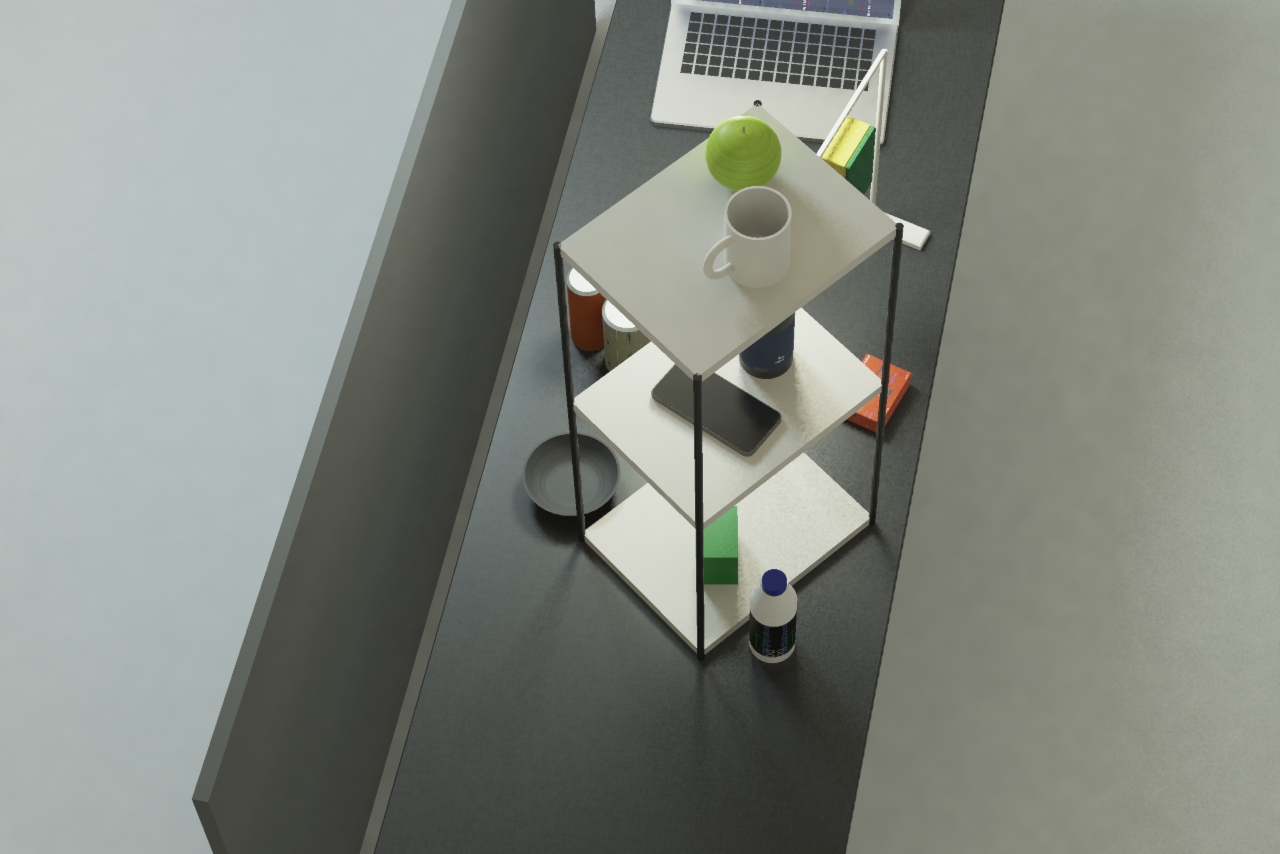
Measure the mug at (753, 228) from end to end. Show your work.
Physical size: about 10.4 cm
Opposite edges: (742, 284), (762, 186)
Size in the image = sqrt((762 - 742)^2 + (284 - 186)^2) = 100 px
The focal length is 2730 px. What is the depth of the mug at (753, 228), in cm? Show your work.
Depth = focal length * physical size / size in the image = 2730 * 10.4 / 100 = 283.9 cm
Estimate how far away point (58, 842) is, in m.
4.016
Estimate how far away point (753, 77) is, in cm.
380.9
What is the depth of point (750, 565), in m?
3.393
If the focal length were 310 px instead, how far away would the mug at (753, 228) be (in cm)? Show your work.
Depth = focal length * physical size / size in the image = 310 * 10.4 / 100 = 32.2 cm
